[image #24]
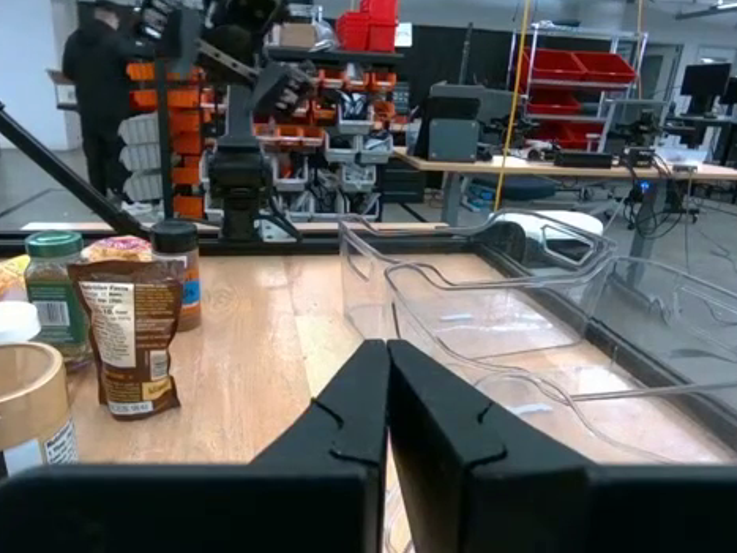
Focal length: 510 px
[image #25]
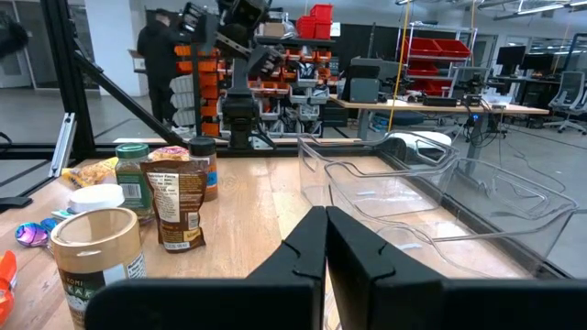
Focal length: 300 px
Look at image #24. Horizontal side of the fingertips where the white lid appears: left
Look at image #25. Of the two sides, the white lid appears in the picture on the left.
